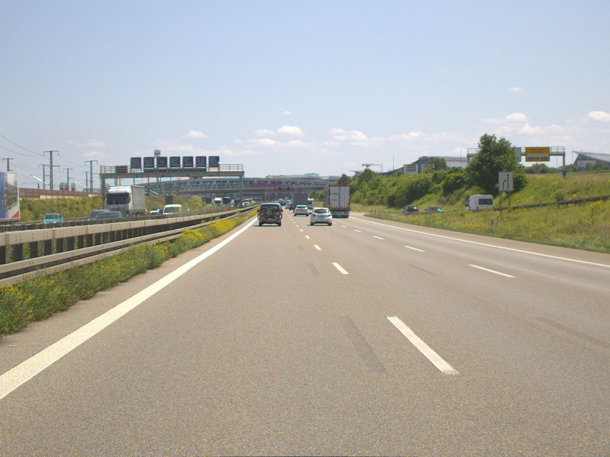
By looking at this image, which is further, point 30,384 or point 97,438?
point 30,384

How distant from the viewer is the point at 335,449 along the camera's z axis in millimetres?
8183

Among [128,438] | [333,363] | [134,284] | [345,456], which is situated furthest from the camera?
[134,284]

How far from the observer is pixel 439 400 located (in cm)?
1034

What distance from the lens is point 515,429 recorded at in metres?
9.04

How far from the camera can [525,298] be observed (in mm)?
22278

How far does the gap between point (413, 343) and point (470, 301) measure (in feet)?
22.5

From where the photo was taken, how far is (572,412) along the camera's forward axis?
9.83 m

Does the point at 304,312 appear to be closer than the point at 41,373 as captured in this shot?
No

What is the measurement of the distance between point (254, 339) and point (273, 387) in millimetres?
3907

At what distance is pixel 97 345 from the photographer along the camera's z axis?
14.2m

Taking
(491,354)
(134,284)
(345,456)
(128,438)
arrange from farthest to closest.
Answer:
1. (134,284)
2. (491,354)
3. (128,438)
4. (345,456)

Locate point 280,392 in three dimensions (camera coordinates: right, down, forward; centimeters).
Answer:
(-21, 134, 1079)

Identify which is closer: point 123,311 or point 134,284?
point 123,311

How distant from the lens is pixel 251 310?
19.0 metres

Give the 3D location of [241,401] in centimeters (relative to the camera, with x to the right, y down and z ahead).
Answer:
(-50, 135, 1024)

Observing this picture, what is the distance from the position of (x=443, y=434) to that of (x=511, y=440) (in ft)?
1.60

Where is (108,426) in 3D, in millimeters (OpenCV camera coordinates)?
(-1359, 1365, 9034)

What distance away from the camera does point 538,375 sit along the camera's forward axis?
1197 centimetres

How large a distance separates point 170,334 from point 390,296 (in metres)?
7.68

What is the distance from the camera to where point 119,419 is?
30.8ft

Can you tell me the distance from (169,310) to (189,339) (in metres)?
3.89

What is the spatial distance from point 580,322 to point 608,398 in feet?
24.3
